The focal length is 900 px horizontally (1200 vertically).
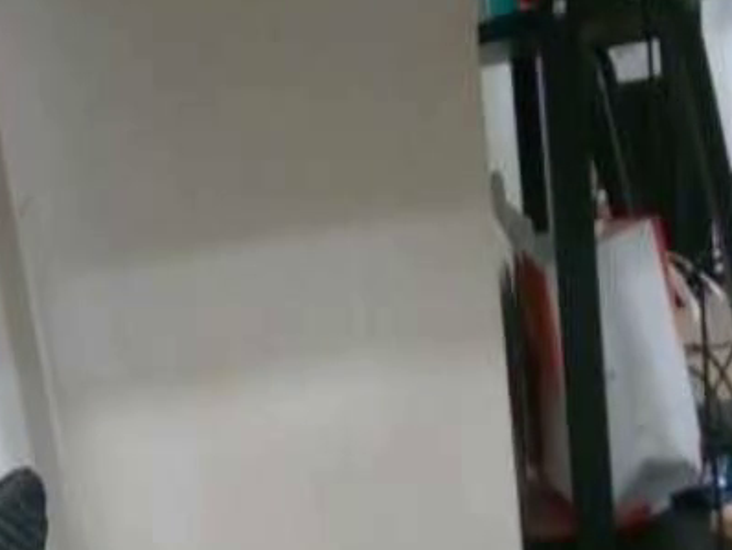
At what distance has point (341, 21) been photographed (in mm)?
840

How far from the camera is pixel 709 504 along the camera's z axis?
1183 millimetres

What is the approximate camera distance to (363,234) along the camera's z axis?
2.818 ft

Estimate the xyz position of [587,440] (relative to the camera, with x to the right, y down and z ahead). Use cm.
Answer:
(24.4, 13.8, 98.8)

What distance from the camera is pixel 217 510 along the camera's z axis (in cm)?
90.1

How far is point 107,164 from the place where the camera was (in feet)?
2.859

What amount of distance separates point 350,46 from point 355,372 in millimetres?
229

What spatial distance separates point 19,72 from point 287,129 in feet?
0.868

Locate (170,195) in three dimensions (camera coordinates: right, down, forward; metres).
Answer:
(-0.187, -0.055, 0.870)

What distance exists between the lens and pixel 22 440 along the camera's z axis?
80.9cm

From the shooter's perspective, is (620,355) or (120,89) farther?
(620,355)

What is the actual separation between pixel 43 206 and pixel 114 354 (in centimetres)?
12.8

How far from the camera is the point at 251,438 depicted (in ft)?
2.919

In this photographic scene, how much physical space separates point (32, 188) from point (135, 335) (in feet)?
0.482

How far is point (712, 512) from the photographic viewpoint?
116.9 cm

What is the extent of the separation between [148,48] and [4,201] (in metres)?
0.169

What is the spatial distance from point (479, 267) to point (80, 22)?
41.3 cm

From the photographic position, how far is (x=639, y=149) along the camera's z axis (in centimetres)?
272.4

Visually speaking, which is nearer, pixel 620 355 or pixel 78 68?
pixel 78 68

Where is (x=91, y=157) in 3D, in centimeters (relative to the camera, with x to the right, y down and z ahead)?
(-26.4, -8.3, 87.3)
